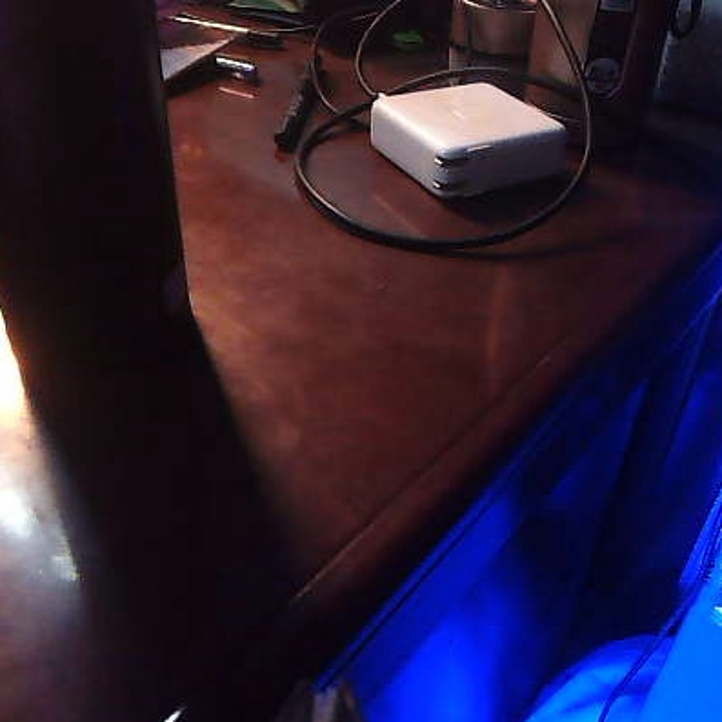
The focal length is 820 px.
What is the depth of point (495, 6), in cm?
49.4
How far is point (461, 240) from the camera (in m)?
0.375
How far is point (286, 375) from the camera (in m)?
0.296
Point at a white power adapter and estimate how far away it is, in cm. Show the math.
Pixel: (466, 140)
Edges: (380, 151), (562, 127)
Span in the image = sqrt((562 - 380)**2 + (151 - 127)**2) = 184 px
Physical span ~ 9.7 cm
Depth = focal length * physical span / span in the image = 820 * 9.7 / 184 = 43.2 cm
